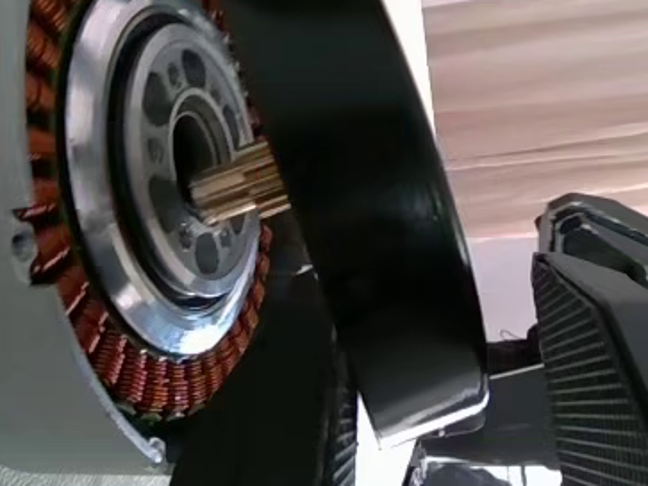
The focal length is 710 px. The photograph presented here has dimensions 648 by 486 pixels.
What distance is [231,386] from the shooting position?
0.072 metres

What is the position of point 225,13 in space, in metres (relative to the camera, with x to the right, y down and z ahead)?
(-0.010, -0.023, 0.071)

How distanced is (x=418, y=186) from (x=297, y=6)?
0.022m

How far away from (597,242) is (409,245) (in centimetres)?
13.7

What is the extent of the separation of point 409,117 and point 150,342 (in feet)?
0.183

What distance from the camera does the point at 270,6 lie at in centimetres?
7.1

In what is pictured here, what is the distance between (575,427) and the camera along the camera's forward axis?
0.274ft

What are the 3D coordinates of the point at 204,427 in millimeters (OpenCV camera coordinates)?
(-11, 17, 66)

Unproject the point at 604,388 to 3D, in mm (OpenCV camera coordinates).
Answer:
(29, 15, 72)

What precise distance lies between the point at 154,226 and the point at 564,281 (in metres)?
0.059

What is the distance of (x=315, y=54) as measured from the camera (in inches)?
2.77

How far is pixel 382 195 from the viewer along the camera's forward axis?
0.071 metres

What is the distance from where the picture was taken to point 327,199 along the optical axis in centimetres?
7.1

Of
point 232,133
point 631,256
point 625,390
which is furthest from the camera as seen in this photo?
point 631,256

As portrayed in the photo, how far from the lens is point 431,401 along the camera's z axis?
7.6 centimetres

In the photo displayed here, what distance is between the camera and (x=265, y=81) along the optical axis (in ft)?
0.230

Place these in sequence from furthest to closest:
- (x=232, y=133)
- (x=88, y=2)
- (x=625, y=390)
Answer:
(x=232, y=133)
(x=88, y=2)
(x=625, y=390)

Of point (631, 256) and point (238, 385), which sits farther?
point (631, 256)

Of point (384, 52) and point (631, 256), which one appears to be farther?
point (631, 256)

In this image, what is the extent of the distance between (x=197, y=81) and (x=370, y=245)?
0.062 meters

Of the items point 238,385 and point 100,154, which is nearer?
point 238,385

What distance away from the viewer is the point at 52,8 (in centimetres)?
8.7
